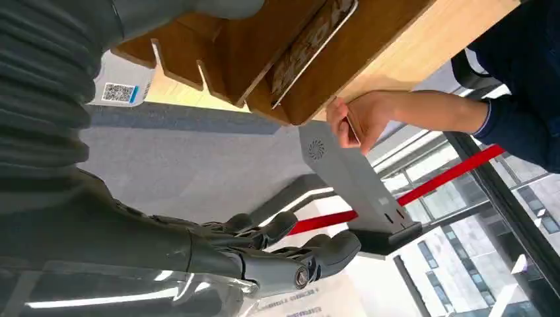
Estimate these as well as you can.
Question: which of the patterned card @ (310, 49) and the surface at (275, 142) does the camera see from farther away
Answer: surface at (275, 142)

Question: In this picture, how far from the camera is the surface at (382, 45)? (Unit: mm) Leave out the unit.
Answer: 137

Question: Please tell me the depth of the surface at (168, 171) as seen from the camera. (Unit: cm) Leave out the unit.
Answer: 204.2

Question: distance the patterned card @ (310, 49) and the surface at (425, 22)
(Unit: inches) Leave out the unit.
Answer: 13.5

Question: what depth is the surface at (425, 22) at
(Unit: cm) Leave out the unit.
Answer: 37.2

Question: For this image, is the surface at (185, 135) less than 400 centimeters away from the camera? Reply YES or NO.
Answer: YES

